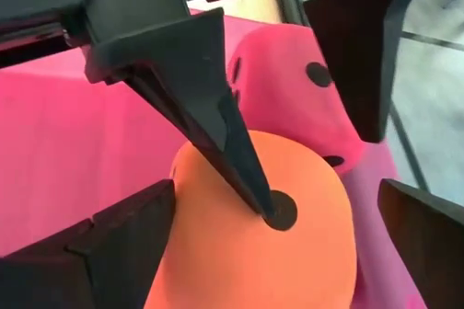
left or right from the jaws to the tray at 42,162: left
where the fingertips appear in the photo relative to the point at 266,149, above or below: below
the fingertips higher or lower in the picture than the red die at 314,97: lower
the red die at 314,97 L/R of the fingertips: right
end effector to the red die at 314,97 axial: 0.065 metres
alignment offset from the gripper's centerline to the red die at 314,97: 0.023 metres right, 0.022 metres up
